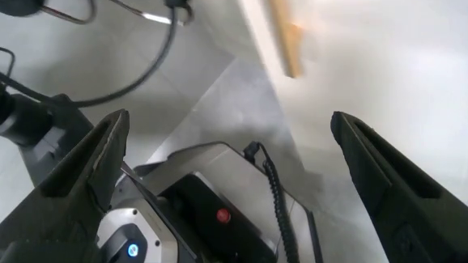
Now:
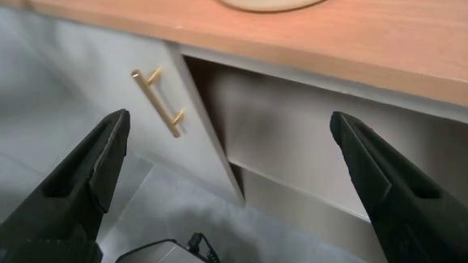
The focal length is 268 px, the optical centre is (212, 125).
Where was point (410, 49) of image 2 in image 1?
out of view
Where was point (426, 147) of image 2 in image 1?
out of view
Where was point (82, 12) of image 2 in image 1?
out of view
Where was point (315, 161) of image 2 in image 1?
out of view
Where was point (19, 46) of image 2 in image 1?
out of view
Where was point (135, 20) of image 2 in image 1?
out of view
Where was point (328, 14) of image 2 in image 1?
out of view
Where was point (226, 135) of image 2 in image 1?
out of view
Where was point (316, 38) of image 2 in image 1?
out of view
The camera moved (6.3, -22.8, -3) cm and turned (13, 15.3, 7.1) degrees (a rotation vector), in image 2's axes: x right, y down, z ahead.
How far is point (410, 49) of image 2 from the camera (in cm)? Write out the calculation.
In image 1: out of view, so can't triangulate
Depth ≈ 17.7 cm
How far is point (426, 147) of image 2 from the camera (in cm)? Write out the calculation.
In image 1: out of view, so can't triangulate
Depth ≈ 48.8 cm
